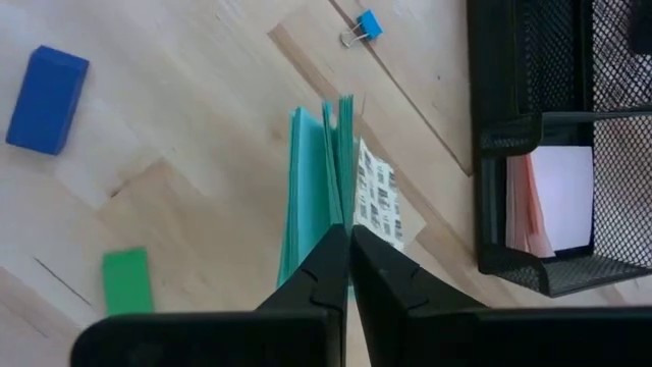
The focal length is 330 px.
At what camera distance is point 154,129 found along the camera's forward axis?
0.175 m

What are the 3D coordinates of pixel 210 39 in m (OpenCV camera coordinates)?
(-0.063, -0.079, 0.182)

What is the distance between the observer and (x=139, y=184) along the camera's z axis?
0.571ft

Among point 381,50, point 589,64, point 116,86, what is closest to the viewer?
point 116,86

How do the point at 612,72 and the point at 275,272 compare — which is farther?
the point at 612,72

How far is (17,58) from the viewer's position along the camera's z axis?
0.159 metres

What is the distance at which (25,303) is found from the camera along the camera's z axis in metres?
0.162

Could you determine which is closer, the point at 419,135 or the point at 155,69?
the point at 155,69

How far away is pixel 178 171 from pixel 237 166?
0.102 feet

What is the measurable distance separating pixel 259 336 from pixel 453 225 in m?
0.215

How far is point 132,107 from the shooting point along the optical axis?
0.566 ft

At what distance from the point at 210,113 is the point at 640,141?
0.275 metres

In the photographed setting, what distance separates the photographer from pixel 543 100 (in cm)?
23.3

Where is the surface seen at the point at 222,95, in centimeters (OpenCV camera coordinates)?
(-5.6, -4.8, 18.4)

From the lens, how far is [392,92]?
21.1cm

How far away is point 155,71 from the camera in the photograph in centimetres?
17.5

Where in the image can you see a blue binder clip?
(363, 29)

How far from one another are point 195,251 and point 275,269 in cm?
4.6
